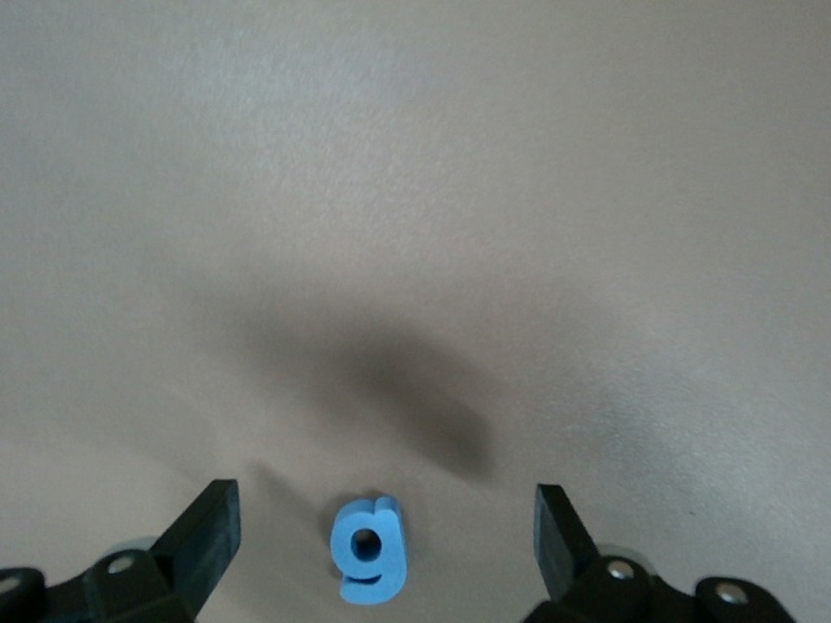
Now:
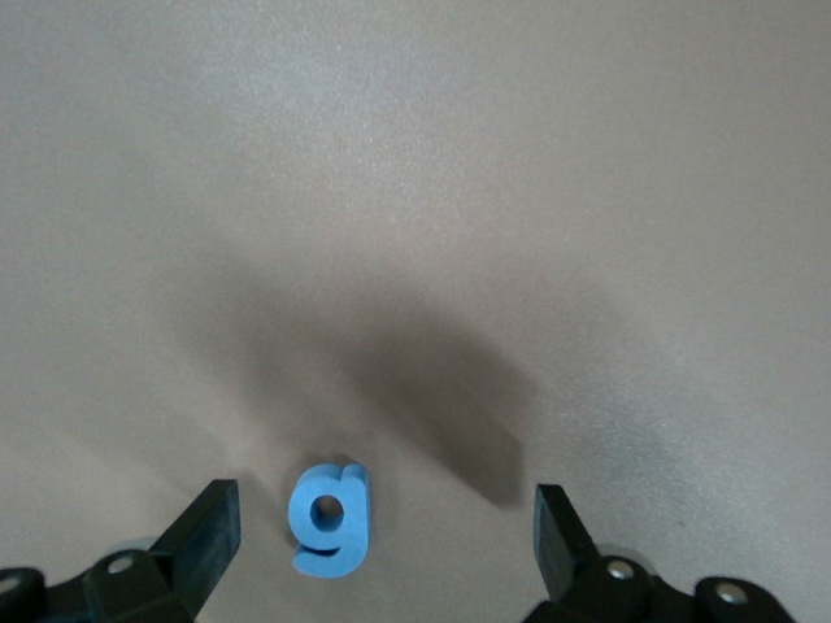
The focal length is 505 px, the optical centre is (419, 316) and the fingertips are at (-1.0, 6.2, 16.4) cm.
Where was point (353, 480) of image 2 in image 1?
[385, 511]
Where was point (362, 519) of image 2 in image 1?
[399, 547]
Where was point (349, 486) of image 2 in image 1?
[383, 517]
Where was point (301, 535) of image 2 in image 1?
[345, 566]
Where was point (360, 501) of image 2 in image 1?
[394, 531]
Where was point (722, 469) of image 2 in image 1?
[723, 458]
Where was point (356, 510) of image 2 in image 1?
[392, 540]
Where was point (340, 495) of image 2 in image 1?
[376, 527]
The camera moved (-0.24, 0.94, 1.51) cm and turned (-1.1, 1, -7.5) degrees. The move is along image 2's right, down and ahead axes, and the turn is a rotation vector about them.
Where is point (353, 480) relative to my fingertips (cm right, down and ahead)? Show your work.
Same point in image 1: (385, 511)
Lens distortion: small
Corrected for the turn = (385, 511) rotated by (1.1, -1, 7.5) degrees = (352, 494)
Shift in y = 494 − 480 = 14 px
Pixels from centre = 494 − 316 = 178 px
Depth = (focal length × move down − pixels from centre × move ahead) ÷ shift = (505 × 0.94 − 178 × 1.51) ÷ 14 = (474.7 − 268.78) ÷ 14 = 205.92 ÷ 14 = 14.7 cm
Right of the camera = (x − centre x) × depth ÷ focal length = (353 − 419) × 14.7 ÷ 505 = -1.9 cm
Down from the camera = (y − centre y) × depth ÷ focal length = (480 − 316) × 14.7 ÷ 505 = 4.8 cm
From the fingertips = (right, down, depth) − fingertips = (-1.9, 4.8, 14.7) − (-1.0, 6.2, 16.4) = (-0.9, -1.4, -1.7) cm
Is that point where the fingertips would close? maybe
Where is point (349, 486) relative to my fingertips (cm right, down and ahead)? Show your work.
Same point in image 1: (383, 517)
Lens distortion: small
Corrected for the turn = (383, 517) rotated by (1.1, -1, 7.5) degrees = (349, 499)
Shift in y = 499 − 486 = 13 px
Pixels from centre = 499 − 316 = 183 px
Depth = (focal length × move down − pixels from centre × move ahead) ÷ shift = (505 × 0.94 − 183 × 1.51) ÷ 13 = (474.7 − 276.33) ÷ 13 = 198.37 ÷ 13 = 15.3 cm
Right of the camera = (x − centre x) × depth ÷ focal length = (349 − 419) × 15.3 ÷ 505 = -2.1 cm
Down from the camera = (y − centre y) × depth ÷ focal length = (486 − 316) × 15.3 ÷ 505 = 5.2 cm
From the fingertips = (right, down, depth) − fingertips = (-2.1, 5.2, 15.3) − (-1.0, 6.2, 16.4) = (-1.1, -1.0, -1.1) cm
Is that point where the fingertips would close? maybe
